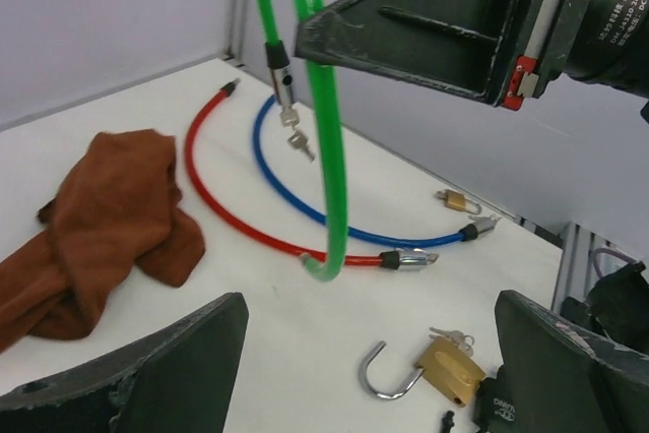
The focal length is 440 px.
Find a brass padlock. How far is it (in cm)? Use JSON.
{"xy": [454, 375], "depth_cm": 46.7}
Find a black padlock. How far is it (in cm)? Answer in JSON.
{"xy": [494, 417], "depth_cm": 43.9}
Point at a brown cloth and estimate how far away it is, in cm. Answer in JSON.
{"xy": [117, 223], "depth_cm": 45.9}
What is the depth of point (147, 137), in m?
0.499
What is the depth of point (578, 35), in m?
0.178
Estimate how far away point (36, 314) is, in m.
0.377
